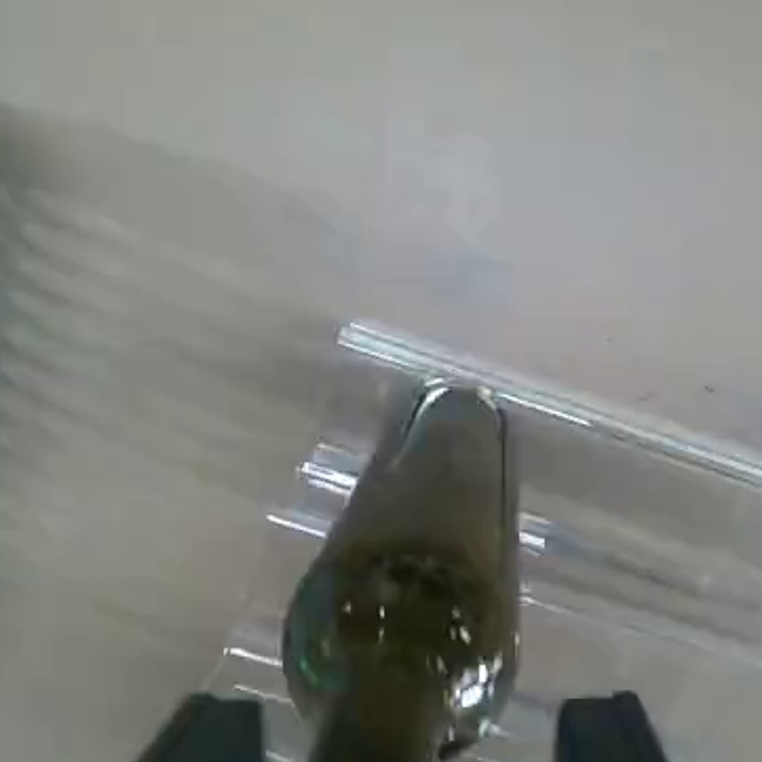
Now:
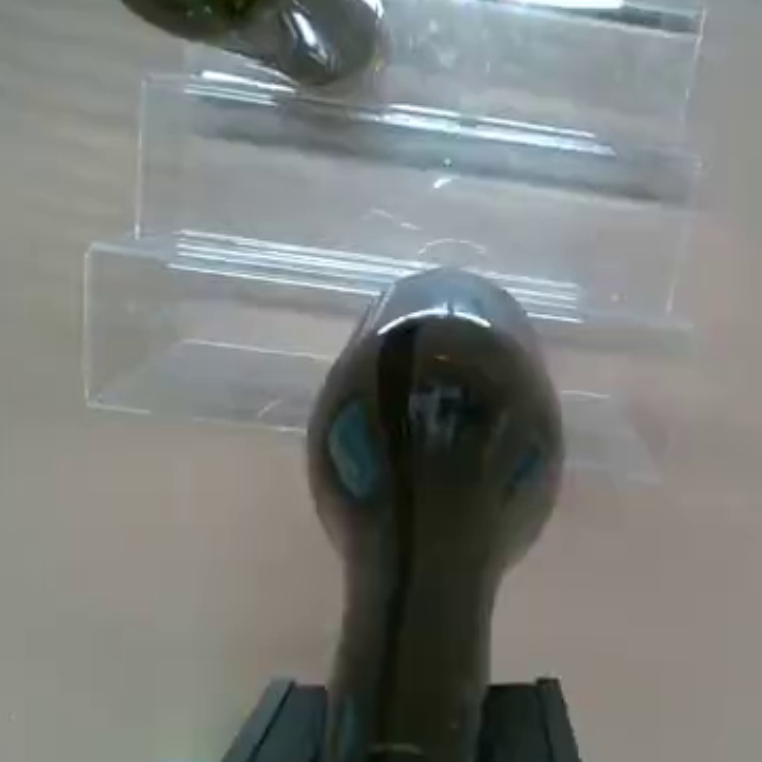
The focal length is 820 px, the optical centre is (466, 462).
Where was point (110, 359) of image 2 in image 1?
[153, 693]
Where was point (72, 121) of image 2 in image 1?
[169, 466]
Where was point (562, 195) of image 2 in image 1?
[655, 623]
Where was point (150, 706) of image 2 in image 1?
out of view
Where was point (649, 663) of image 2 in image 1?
out of view
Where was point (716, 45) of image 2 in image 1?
out of view
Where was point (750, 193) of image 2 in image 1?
out of view
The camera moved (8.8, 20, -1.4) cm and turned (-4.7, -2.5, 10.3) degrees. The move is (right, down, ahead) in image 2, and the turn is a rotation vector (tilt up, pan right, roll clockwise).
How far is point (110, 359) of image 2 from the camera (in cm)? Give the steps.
Same point in image 1: (153, 693)
Lens distortion: small
With the camera's turn undone = (153, 693) rotated by (4.7, 2.5, -10.3) degrees = (238, 666)
Shift in y = 666 - 359 = 307 px
Pixels from centre = 666 - 462 = 204 px
Depth = (focal length × move down - pixels from centre × move ahead) / shift = (820 × 20 - 204 × (-1.4)) / 307 = (16400 - (-285.6)) / 307 = 16685.6 / 307 = 54.4 cm
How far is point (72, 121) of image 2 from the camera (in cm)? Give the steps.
Same point in image 1: (169, 466)
Lens distortion: small
With the camera's turn undone = (169, 466) rotated by (4.7, 2.5, -10.3) degrees = (208, 449)
Shift in y = 449 - 121 = 328 px
Pixels from centre = 449 - 462 = -13 px
Depth = (focal length × move down - pixels from centre × move ahead) / shift = (820 × 20 - (-13) × (-1.4)) / 328 = (16400 - 18.2) / 328 = 16381.8 / 328 = 49.9 cm
